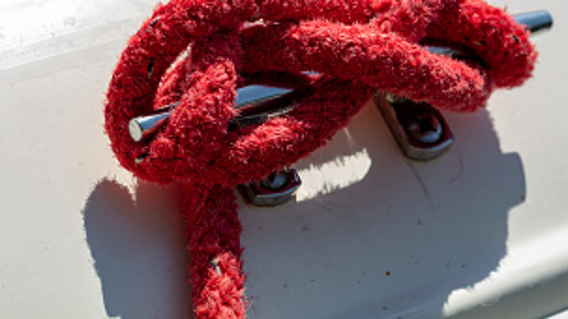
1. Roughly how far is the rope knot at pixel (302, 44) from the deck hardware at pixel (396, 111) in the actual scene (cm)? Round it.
5 cm
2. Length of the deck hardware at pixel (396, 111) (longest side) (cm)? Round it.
15 cm
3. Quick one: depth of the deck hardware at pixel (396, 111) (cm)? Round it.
61 cm
